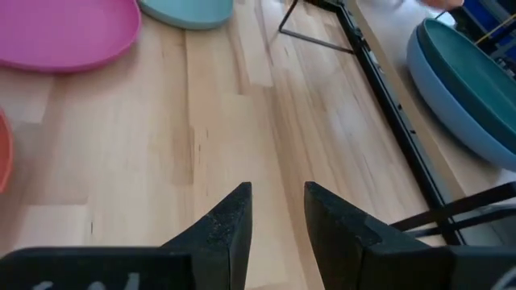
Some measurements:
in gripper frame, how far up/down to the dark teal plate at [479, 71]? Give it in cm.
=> 3.3 cm up
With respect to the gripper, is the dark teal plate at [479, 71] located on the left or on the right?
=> Right
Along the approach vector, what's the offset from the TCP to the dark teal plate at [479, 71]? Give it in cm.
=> Approximately 21.9 cm
